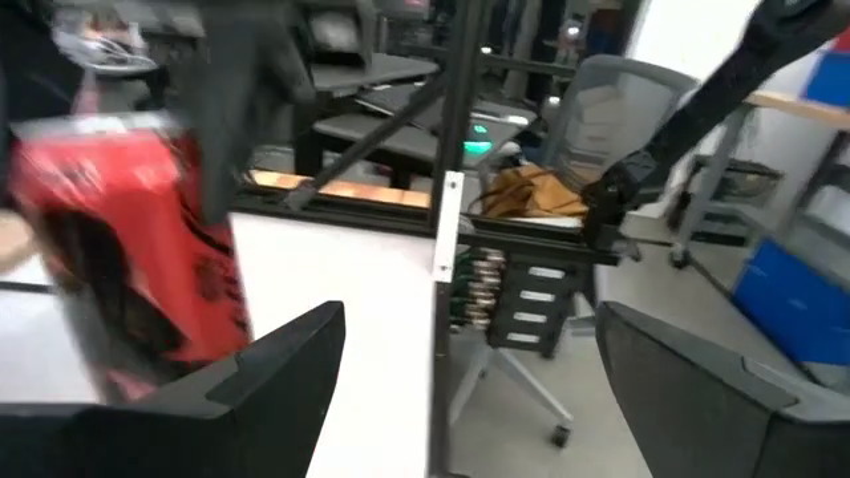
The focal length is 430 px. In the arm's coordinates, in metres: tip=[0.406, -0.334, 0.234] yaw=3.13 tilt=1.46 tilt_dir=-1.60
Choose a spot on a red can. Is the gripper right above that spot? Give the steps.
Red can: at (133, 252)
Spot straight below the gripper: below the image
Error right in the image ≈ -0.109 m
Error up in the image ≈ 0.040 m
Image right, in the arm's axes = (cos(yaw), sin(yaw)) = (cos(3.13), sin(3.13)) = (-1.000, 0.012)
Image up, in the arm's axes = (-sin(yaw), cos(yaw)) = (-0.012, -1.000)
Move = error right × image right + error up × image up = -0.109 × (-1.000, 0.012) + 0.040 × (-0.012, -1.000) = (0.109, -0.041) m
Target = tip + move = (0.406, -0.334) + (0.109, -0.041) = (0.515, -0.375) m
Length of the move = √(0.109² + (-0.041)²) = 0.116 m
Lined up (within 0.02 m)? 0.116 ≥ 0.02, so no
